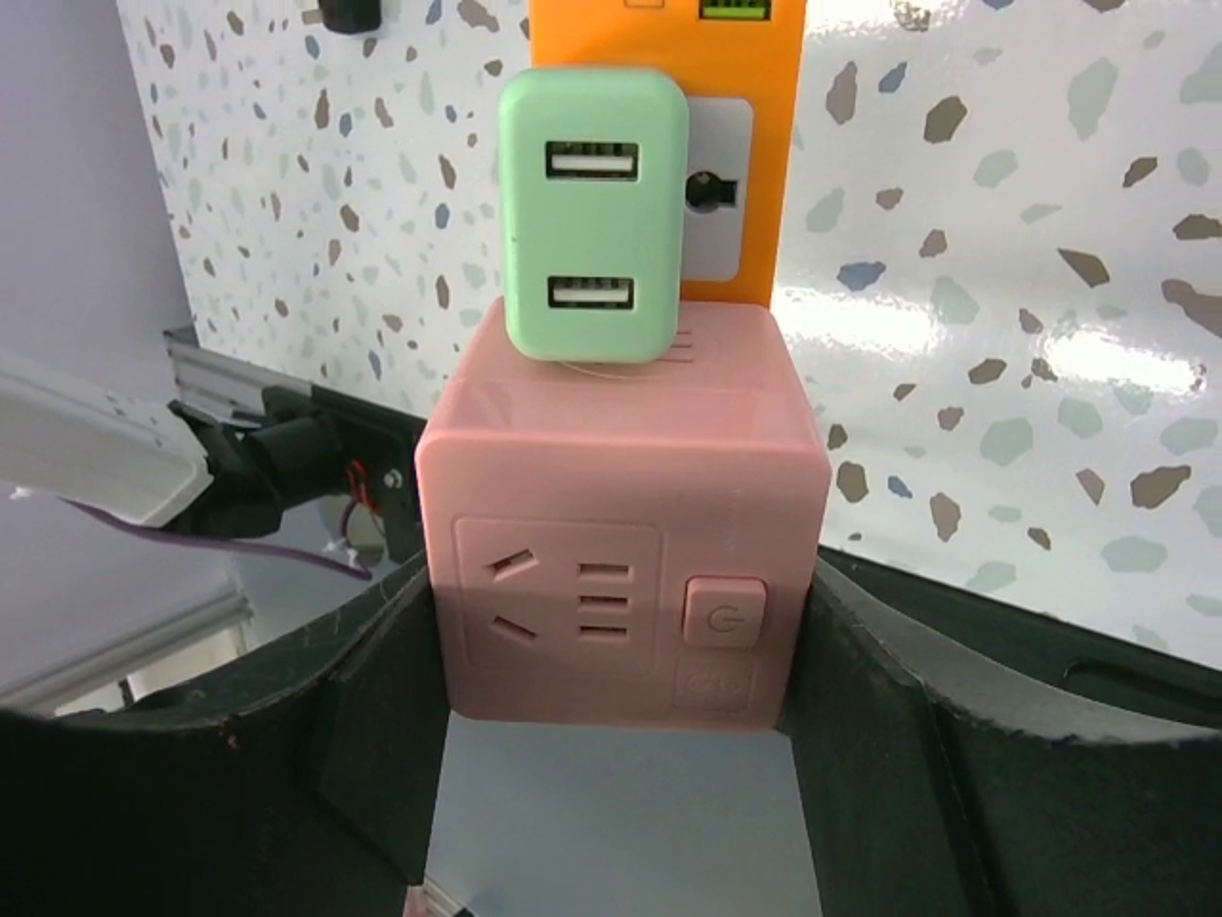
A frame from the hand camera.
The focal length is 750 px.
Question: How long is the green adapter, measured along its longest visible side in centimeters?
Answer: 3.8 cm

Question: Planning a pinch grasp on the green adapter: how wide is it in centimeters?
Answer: 2.4 cm

